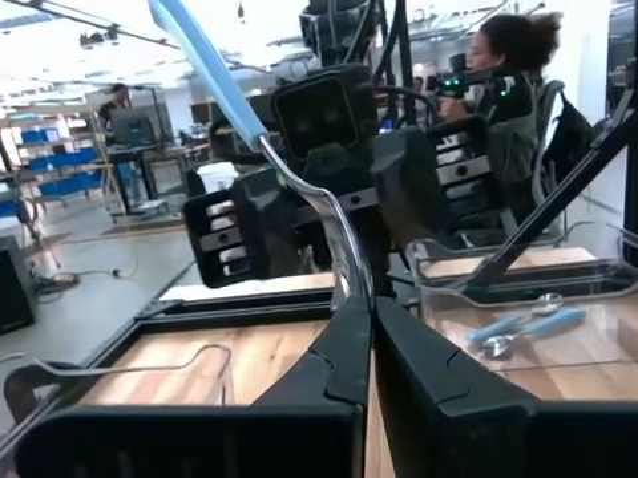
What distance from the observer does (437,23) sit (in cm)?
437.7

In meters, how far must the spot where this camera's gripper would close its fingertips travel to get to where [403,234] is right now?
0.121

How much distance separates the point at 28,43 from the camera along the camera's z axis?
4.708 meters

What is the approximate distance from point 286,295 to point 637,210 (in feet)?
1.648

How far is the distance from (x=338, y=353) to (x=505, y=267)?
56.6 cm

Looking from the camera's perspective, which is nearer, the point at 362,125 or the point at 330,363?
the point at 330,363

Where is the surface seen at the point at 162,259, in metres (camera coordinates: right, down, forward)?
(-1.437, 0.190, 4.010)

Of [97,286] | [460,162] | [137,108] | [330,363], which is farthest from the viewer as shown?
[137,108]

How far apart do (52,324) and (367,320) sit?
3.445m

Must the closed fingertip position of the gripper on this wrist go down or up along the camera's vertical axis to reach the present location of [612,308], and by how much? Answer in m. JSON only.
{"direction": "down", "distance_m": 0.051}

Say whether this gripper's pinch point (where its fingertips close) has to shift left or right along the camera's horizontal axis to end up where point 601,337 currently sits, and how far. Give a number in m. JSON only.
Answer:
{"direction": "right", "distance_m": 0.279}

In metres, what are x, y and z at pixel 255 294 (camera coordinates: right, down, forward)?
(-0.104, 0.092, 0.719)

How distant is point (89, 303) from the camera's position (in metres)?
3.237

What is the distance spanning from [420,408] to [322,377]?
0.62 inches

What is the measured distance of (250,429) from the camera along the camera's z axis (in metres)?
0.035

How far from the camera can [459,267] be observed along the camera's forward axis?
0.584 m

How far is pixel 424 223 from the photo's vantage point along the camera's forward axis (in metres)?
0.226

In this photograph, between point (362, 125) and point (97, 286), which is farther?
point (97, 286)

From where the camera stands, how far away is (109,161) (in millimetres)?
5110

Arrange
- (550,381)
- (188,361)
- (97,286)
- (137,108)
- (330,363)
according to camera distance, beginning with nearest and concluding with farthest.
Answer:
(330,363), (550,381), (188,361), (97,286), (137,108)

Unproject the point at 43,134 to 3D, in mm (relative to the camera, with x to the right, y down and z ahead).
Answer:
(-3121, -1183, 4940)

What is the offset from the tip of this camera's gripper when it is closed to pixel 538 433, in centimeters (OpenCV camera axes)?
(0.5, -0.4, -7.4)

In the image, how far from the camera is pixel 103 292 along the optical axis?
341.5 centimetres

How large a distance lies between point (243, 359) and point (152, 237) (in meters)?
4.648

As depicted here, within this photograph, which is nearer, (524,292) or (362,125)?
(362,125)

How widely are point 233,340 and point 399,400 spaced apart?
56.4 centimetres

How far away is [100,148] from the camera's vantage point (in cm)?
510.3
